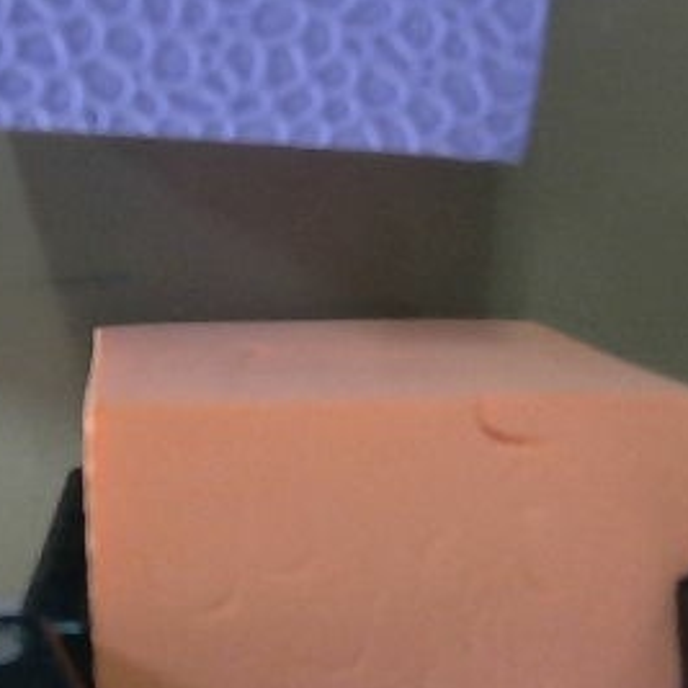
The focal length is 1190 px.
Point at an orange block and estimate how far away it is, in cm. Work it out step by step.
Position in the image: (390, 544)
Edge pixels: (91, 587), (673, 587)
Apparent size = 673 − 91 = 582 px
Physical size ≈ 5.9 cm
Distance from the camera = focal length × physical size ÷ apparent size = 1190 × 5.9 ÷ 582 = 12.1 cm
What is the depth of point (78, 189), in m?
0.172
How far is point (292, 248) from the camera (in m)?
0.177
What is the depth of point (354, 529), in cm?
11.7
